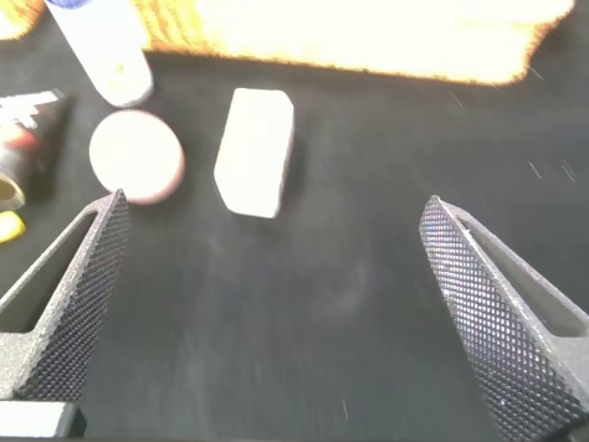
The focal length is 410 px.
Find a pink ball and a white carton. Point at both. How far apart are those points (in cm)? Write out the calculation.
Pink ball: pixel (136, 154), depth: about 29.5 cm
White carton: pixel (256, 150), depth: about 28.5 cm
Offset across the image: about 8.8 cm
Depth offset = 29.5 - 28.5 = 1.0 cm
Total distance = sqrt(offset across the image^2 + depth offset^2) = sqrt(8.8^2 + 1.0^2) = 8.9 cm
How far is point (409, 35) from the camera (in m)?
0.312
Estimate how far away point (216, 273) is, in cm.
29.1
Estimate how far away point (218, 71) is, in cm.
37.3
